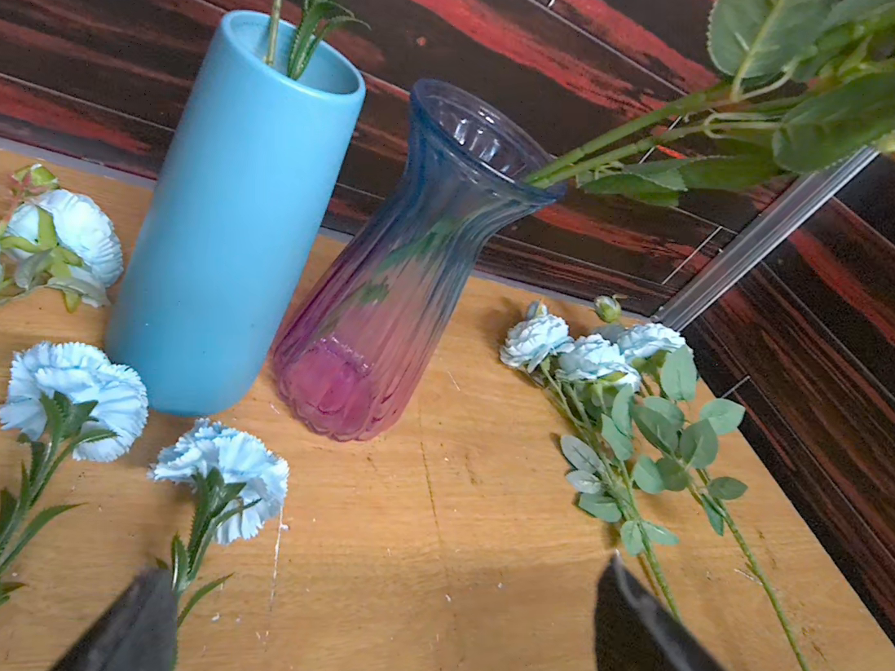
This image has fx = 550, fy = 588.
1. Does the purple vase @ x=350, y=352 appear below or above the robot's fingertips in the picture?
above
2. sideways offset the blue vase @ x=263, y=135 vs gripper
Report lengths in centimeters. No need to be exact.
5 cm to the left
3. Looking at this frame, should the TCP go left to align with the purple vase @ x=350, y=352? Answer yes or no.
yes
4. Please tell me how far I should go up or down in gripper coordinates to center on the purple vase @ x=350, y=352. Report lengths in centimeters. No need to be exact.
11 cm down
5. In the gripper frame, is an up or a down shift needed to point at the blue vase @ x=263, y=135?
up
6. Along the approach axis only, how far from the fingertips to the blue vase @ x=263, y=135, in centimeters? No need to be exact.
18 cm
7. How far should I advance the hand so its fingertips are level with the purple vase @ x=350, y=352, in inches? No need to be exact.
9 in
